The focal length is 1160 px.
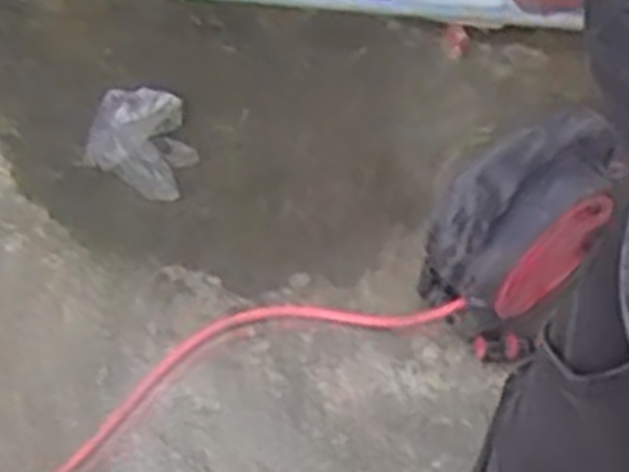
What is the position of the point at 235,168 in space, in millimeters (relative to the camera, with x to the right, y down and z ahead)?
(-108, -92, 1566)

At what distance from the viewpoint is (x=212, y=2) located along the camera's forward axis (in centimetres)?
165.2

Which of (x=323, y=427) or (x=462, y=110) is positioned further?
(x=462, y=110)

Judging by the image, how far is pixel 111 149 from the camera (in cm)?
155.3

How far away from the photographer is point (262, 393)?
1.379 meters

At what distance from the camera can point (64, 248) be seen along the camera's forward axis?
150.5 cm

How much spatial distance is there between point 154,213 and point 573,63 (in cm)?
61.9

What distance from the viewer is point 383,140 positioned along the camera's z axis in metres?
1.623

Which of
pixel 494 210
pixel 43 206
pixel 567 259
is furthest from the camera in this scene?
pixel 43 206

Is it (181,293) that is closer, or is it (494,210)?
(494,210)

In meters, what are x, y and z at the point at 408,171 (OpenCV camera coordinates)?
(0.129, -0.089, 1.587)

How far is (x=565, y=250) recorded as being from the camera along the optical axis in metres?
1.364

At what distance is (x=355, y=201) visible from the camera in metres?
1.559

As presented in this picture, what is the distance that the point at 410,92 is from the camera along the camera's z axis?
168.1 centimetres

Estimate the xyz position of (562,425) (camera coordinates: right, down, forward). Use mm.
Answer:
(106, 81, 494)

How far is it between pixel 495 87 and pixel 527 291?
0.406m

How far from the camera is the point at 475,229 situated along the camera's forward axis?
4.175 feet

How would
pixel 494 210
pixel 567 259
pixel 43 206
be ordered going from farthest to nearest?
pixel 43 206, pixel 567 259, pixel 494 210

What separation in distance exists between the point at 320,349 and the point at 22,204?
1.509ft

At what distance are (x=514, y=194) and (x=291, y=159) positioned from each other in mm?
433

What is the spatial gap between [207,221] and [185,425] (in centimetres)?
29.7

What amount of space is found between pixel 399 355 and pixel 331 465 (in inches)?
6.36
